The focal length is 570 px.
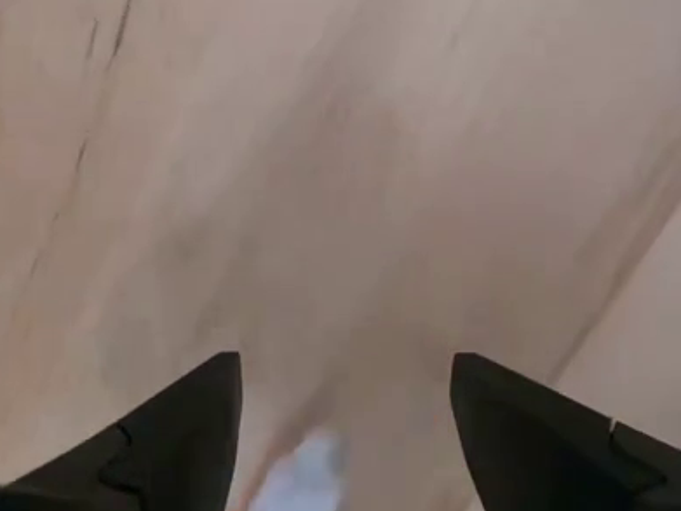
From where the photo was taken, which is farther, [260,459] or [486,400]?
[260,459]

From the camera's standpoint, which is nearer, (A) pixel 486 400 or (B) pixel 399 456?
(A) pixel 486 400

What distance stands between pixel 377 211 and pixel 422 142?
1.6cm

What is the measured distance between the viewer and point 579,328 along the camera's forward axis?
4.74 inches

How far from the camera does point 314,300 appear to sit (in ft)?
0.378

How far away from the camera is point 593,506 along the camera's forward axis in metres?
0.065

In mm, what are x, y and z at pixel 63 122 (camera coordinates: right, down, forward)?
(-53, -25, 105)

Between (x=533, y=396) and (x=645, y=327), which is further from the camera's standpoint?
(x=645, y=327)

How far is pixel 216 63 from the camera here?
0.346 feet

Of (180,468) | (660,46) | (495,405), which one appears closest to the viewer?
(180,468)

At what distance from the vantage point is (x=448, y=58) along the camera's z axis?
0.109 metres

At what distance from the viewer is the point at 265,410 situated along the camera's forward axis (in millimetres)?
119

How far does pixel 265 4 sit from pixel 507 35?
0.148 feet

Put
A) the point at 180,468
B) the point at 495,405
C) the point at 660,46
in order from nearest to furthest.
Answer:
1. the point at 180,468
2. the point at 495,405
3. the point at 660,46

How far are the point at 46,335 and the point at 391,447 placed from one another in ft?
0.254

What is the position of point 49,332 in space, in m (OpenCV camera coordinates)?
(-0.061, 0.016, 0.112)

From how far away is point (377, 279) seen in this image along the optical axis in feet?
0.378

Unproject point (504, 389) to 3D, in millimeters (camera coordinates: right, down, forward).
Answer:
(25, 21, 88)

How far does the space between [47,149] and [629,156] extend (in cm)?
11.3

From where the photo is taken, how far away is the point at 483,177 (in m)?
0.113

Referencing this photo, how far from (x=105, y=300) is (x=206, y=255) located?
0.076 feet

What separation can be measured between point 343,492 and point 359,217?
6.2 cm

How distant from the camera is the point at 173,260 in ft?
0.366
